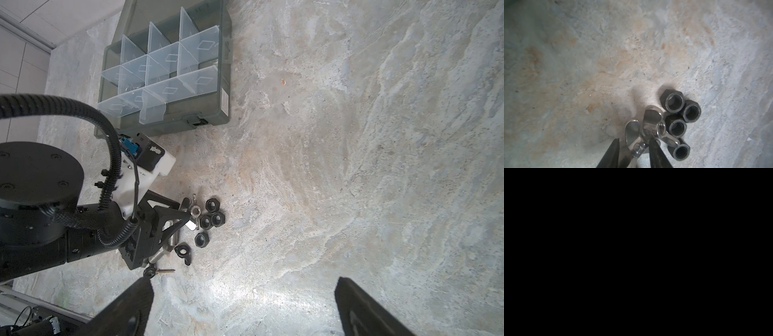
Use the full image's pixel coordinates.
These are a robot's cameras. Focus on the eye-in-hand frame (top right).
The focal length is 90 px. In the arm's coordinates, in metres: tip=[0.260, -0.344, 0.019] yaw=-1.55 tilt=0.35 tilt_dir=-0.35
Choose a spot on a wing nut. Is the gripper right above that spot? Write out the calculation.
Wing nut: at (634, 145)
Spot straight below the gripper: (632, 140)
Offset right in the picture: about 0.003 m
Offset up in the picture: about -0.004 m
Picture right, in the arm's axes = (cos(yaw), sin(yaw)) = (cos(-1.55), sin(-1.55)) = (0.021, -1.000)
Picture up, in the arm's axes = (-sin(yaw), cos(yaw)) = (1.000, 0.021)
Move = offset right * picture right + offset up * picture up = 0.003 * (0.021, -1.000) + (-0.004) * (1.000, 0.021) = (-0.004, -0.003) m
Goal = tip + move = (0.260, -0.344) + (-0.004, -0.003) = (0.256, -0.347) m
Length of the move = sqrt((-0.004)^2 + (-0.003)^2) = 0.005 m
Lined up (within 0.02 m)? 0.005 < 0.02, so yes
